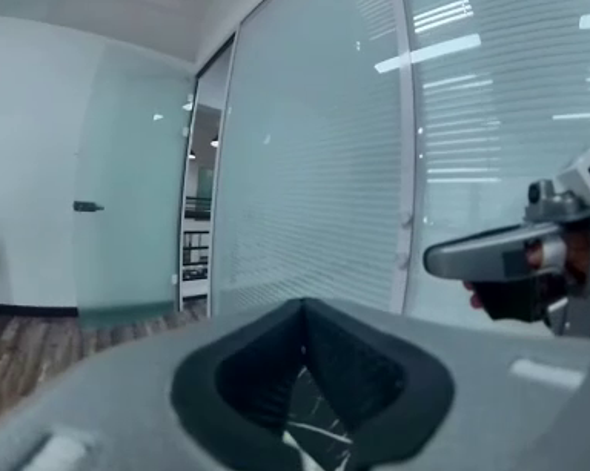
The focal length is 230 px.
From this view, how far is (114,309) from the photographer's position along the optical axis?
172.2 cm

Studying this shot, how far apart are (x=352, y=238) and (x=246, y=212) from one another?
22.57 inches

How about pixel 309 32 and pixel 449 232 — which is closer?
pixel 449 232

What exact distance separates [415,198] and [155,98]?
213.0cm

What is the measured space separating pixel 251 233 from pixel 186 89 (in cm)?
171.2

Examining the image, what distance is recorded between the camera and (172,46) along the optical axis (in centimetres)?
165.4

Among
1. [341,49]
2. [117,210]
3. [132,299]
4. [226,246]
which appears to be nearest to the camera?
[341,49]

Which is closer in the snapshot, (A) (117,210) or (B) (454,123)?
(B) (454,123)

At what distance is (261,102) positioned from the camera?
36.72 inches

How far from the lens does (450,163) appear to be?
0.439 meters

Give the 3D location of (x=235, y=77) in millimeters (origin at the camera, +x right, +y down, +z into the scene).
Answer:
(-351, -912, 1123)

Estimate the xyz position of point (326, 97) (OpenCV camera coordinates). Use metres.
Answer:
(0.106, -0.446, 0.661)

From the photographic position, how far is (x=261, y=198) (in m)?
0.956

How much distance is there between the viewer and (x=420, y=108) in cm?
46.2

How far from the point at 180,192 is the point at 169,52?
1.433m

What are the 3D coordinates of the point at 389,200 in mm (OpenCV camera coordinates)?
(234, -82, 548)

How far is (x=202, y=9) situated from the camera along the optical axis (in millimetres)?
1711

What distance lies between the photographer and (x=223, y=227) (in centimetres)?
124.1

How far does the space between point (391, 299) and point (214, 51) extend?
6.513 feet

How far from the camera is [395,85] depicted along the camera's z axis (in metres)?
0.487

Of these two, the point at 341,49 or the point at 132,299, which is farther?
the point at 132,299

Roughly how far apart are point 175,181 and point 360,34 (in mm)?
1891

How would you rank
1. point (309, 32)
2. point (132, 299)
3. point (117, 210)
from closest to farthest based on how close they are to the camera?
point (309, 32)
point (117, 210)
point (132, 299)
